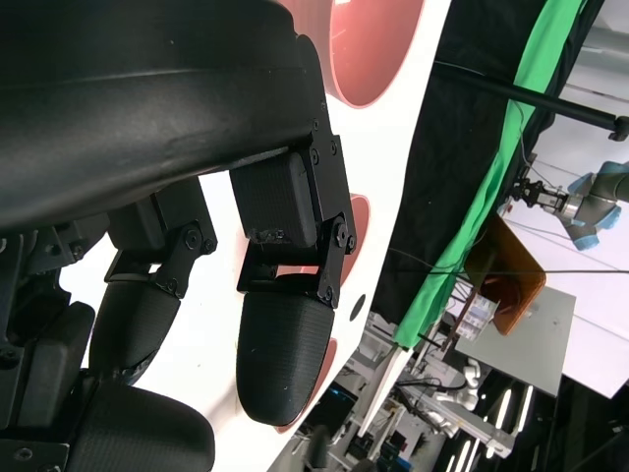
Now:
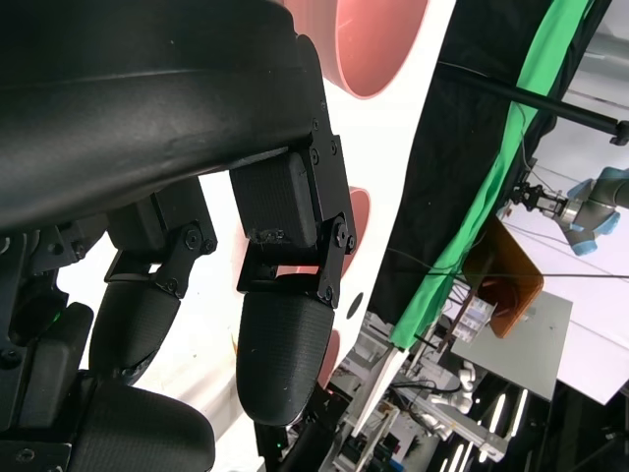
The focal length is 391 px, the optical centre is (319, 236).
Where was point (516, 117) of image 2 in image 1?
[514, 114]
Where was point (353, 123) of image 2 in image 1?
[350, 131]
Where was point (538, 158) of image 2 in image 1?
[537, 153]
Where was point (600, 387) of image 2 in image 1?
[605, 382]
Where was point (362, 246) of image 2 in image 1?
[363, 249]
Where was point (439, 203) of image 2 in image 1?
[439, 202]
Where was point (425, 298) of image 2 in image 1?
[427, 297]
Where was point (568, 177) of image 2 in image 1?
[568, 171]
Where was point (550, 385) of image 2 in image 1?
[556, 381]
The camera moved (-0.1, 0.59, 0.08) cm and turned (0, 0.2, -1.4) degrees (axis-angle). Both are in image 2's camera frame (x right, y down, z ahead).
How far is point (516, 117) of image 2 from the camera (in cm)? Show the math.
Match in image 1: (514, 114)
Lens distortion: small
Without the rotation = (514, 114) rotated by (0, -0.2, 1.4) degrees = (515, 119)
Shift in y = 119 - 117 = 2 px, too small to triangulate
Estimated depth ≈ 76.6 cm
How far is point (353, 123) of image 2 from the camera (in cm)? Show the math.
Match in image 1: (350, 131)
Lens distortion: small
Without the rotation = (350, 131) rotated by (0, -0.2, 1.4) degrees = (351, 132)
Shift in y = 132 - 123 = 9 px, too small to triangulate
Estimated depth ≈ 38.3 cm
